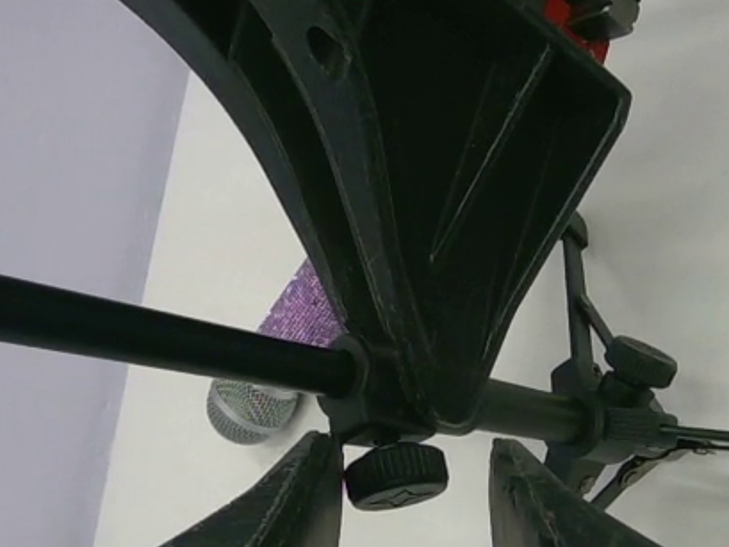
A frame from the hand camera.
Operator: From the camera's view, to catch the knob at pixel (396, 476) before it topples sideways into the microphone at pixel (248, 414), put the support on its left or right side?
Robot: left
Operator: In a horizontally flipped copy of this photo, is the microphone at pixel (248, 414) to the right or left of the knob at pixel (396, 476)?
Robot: right
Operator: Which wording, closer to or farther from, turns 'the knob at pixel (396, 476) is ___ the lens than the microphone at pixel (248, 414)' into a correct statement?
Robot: closer to
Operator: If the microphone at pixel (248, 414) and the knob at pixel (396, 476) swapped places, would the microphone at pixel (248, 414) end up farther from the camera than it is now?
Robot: no
